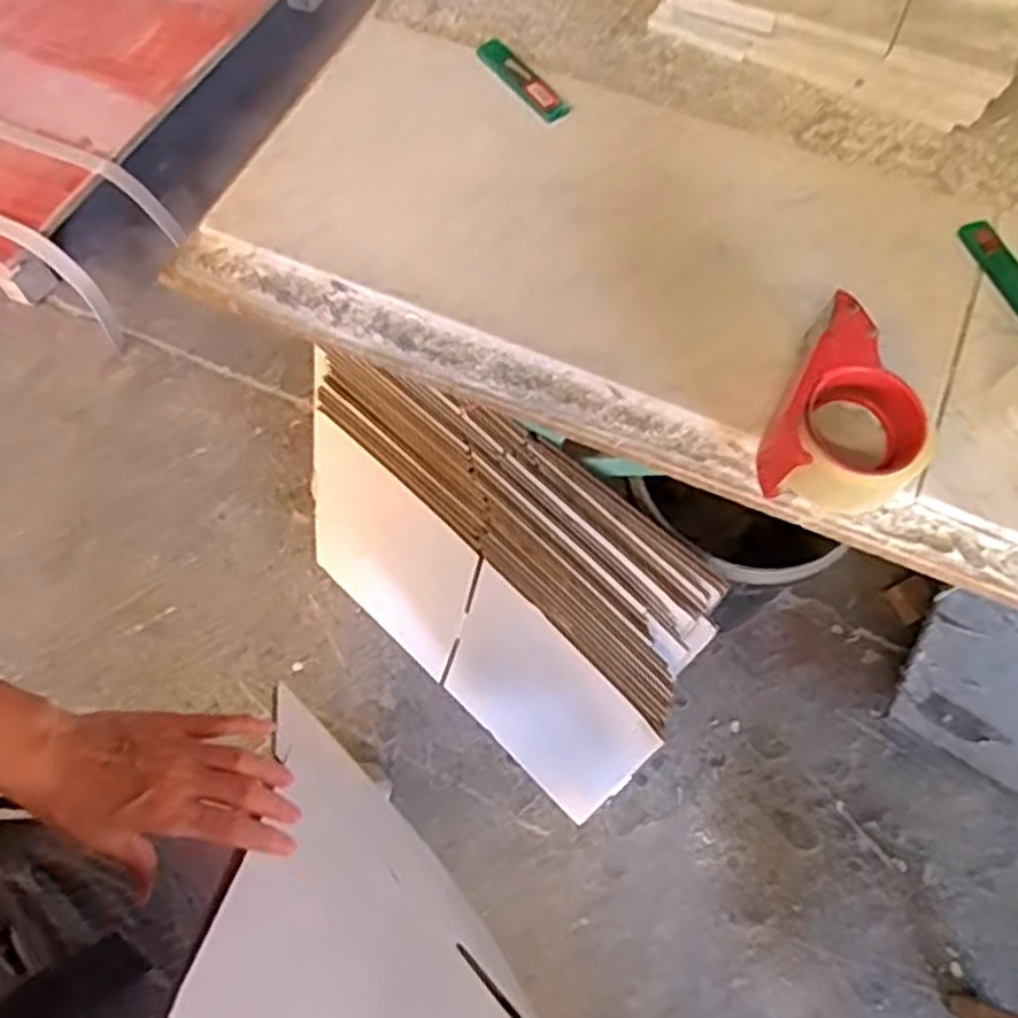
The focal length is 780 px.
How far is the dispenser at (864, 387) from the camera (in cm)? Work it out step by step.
Edges: (863, 306), (765, 498)
Physical size across the view ≈ 15.2 cm
Size in pixels = √((863 - 765)² + (498 - 306)²) = 216 px
Depth = focal length · physical size / size in pixels = 780 · 15.2 / 216 = 54.9 cm
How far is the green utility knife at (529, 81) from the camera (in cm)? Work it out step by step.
Edges: (482, 43), (562, 119)
Physical size across the view ≈ 10.4 cm
Size in pixels = √((562 - 482)² + (119 - 43)²) = 110 px
Depth = focal length · physical size / size in pixels = 780 · 10.4 / 110 = 73.7 cm
